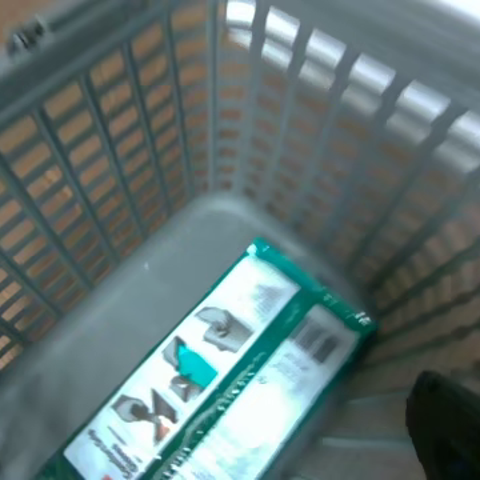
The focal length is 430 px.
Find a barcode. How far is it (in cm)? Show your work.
Pixel: (311, 335)
Endpoints: (299, 326), (330, 352)
Size in the image = sqrt((330 - 299)^2 + (352 - 326)^2) = 40 px
Real size ≈ 3.5 cm
Distance = focal length * real size / size in the image = 430 * 3.5 / 40 = 37.6 cm
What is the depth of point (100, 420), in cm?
36.2
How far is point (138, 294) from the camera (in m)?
0.417
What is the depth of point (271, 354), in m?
0.380
